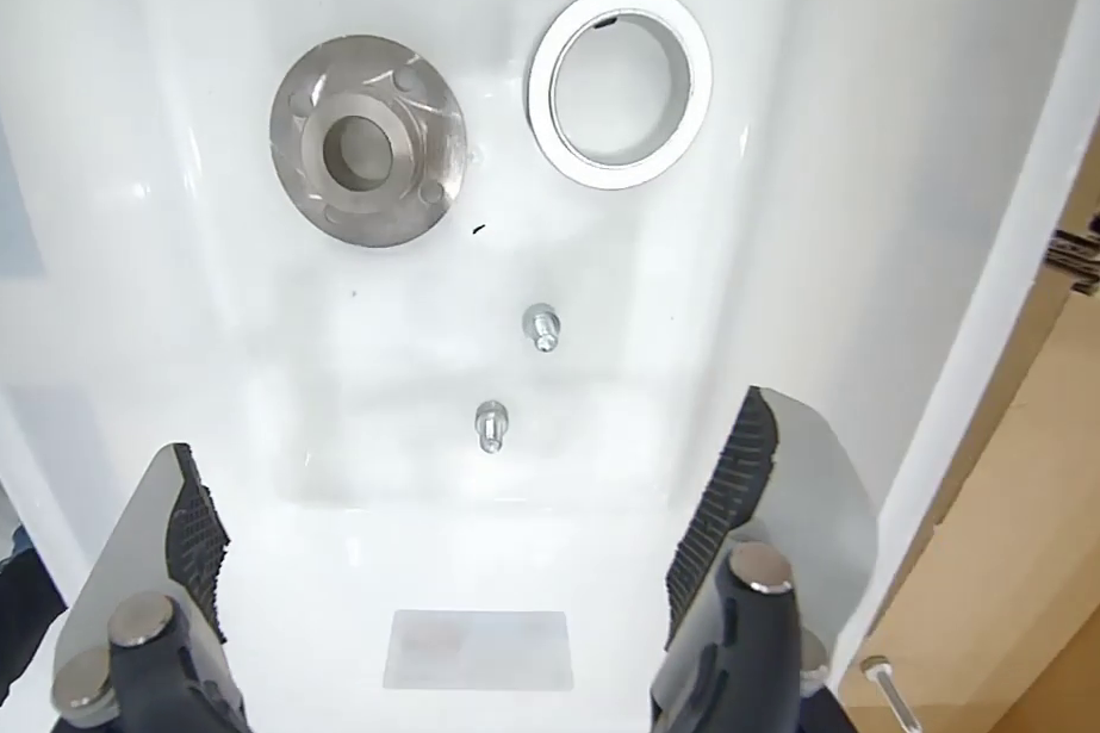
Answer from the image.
The grey metal flange at 367,142 width?
A. 10 cm
B. 5 cm
-> B
So which is further, the grey metal flange at 367,142 or the slim metal pin at 883,679?
A. the slim metal pin
B. the grey metal flange
-> A
